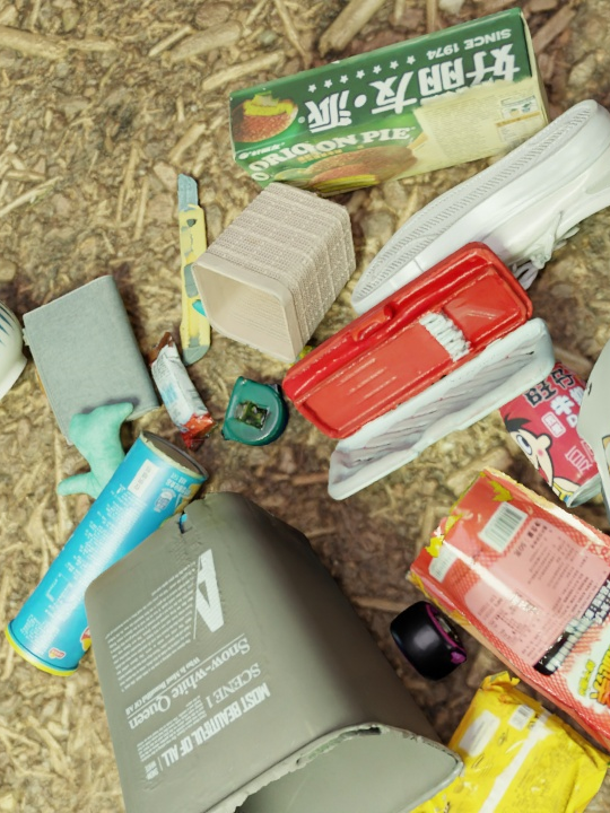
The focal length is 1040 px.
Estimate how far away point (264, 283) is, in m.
0.802
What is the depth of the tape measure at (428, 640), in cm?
77.5
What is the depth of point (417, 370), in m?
0.728
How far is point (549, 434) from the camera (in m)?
0.727
